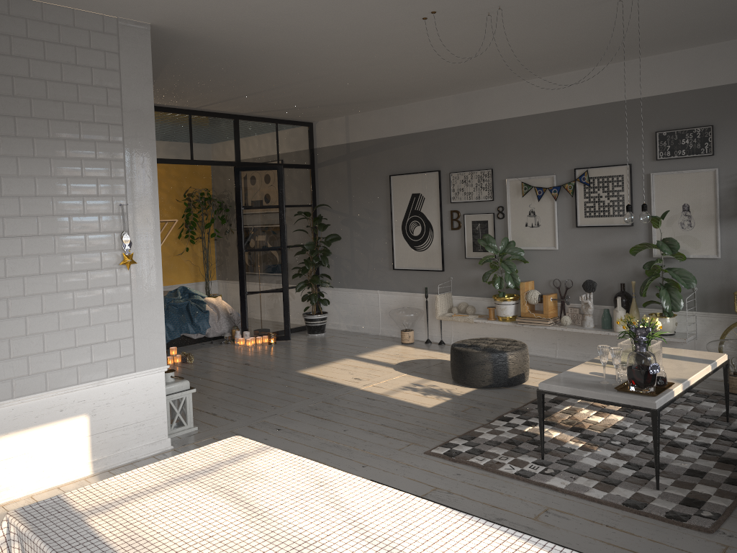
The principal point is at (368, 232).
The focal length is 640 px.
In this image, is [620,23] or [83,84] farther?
[620,23]

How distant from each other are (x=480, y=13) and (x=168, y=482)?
3720mm

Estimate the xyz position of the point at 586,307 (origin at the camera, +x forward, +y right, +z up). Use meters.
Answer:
(6.37, 2.18, -0.75)

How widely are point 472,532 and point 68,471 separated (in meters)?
3.32

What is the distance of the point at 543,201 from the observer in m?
6.83

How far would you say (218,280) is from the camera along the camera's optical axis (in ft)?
36.5

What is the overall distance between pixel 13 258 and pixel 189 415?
1.82 metres

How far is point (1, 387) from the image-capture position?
3733 millimetres

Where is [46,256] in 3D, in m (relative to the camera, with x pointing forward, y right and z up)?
(3.93, -1.99, -0.15)

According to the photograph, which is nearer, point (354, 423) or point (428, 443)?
point (428, 443)

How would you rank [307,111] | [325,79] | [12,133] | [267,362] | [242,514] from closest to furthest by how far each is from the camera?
[242,514]
[12,133]
[325,79]
[267,362]
[307,111]

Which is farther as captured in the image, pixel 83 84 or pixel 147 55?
pixel 147 55

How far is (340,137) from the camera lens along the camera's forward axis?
352 inches

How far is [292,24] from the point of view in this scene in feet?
15.1

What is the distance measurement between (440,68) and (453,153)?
5.27 ft

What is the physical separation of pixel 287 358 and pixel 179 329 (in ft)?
5.50

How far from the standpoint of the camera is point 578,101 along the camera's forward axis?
6536 mm

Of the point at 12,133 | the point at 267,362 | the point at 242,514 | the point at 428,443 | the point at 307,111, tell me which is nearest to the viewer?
the point at 242,514

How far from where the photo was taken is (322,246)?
8.52m

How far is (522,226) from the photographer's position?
7.02 m

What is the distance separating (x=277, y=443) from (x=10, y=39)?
3.14 meters

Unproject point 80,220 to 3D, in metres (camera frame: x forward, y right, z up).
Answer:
(4.08, -1.84, 0.08)

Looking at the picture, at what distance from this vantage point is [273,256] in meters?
8.36
